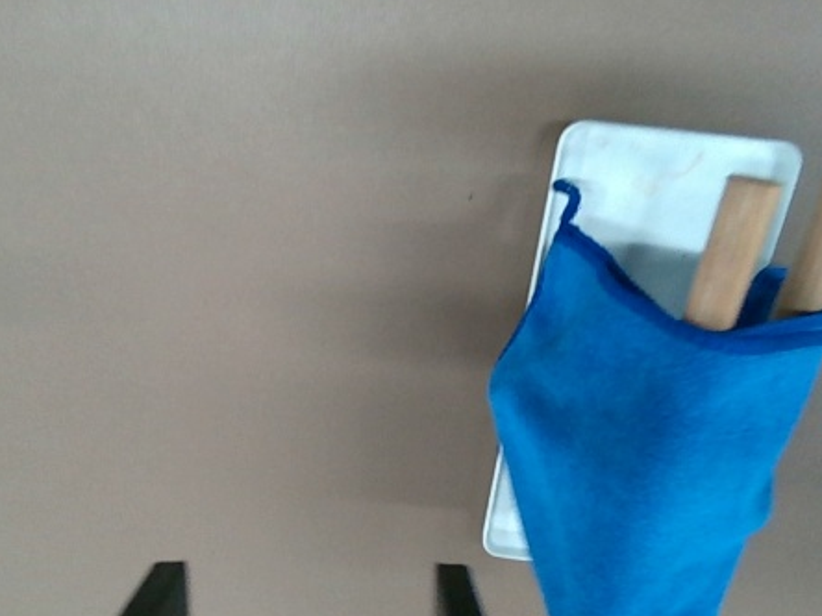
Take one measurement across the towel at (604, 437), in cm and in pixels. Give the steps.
Physical span: about 12.4 cm
Endpoints: (490, 398), (770, 495)
Span in pixels = sqrt((770 - 490)^2 + (495 - 398)^2) = 296 px
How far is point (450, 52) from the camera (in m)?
0.33
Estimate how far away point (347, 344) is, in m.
0.38
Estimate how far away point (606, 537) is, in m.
0.27
